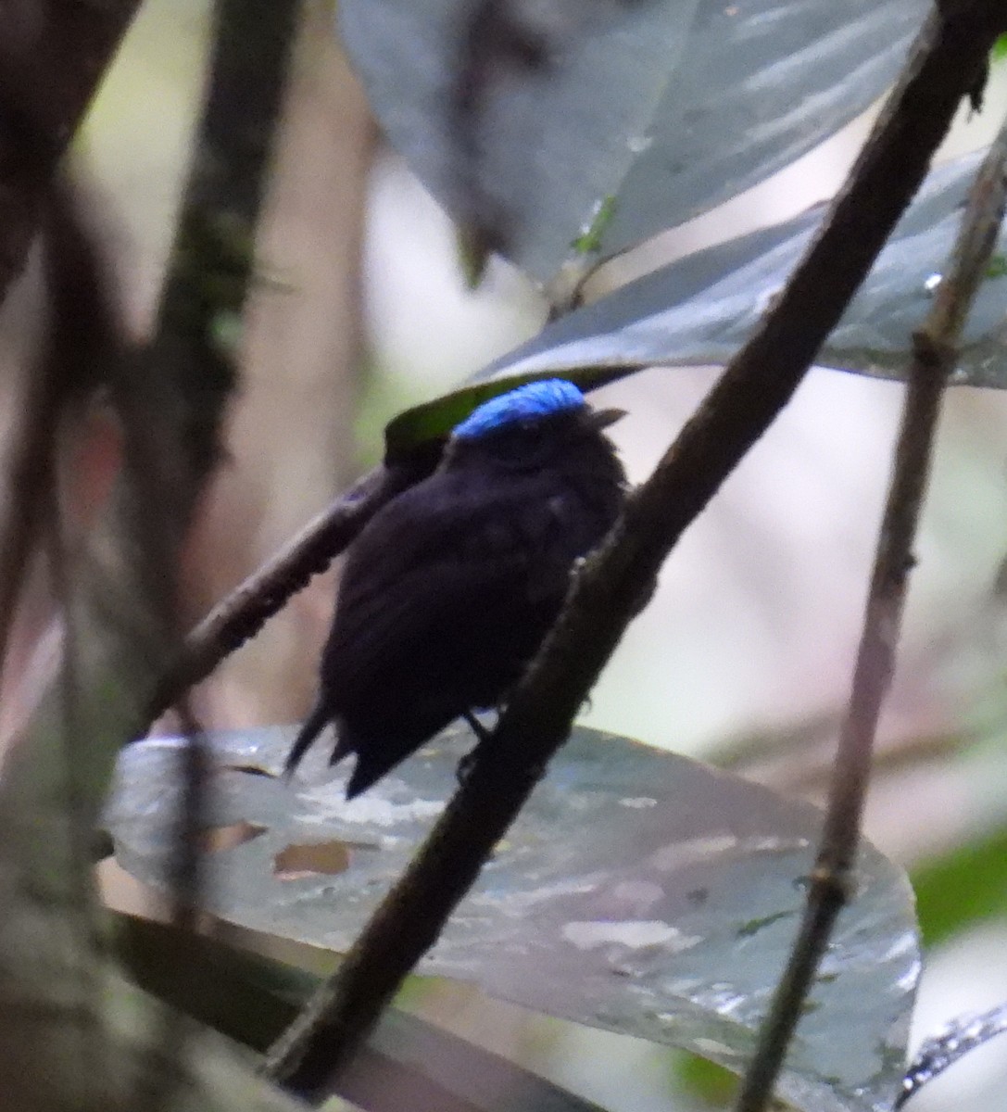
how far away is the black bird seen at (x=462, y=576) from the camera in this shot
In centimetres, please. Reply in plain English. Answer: The distance from the camera to the black bird seen at (x=462, y=576) is 41 cm.
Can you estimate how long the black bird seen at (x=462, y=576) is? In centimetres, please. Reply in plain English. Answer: The real-world length of the black bird seen at (x=462, y=576) comes to approximately 8 cm.
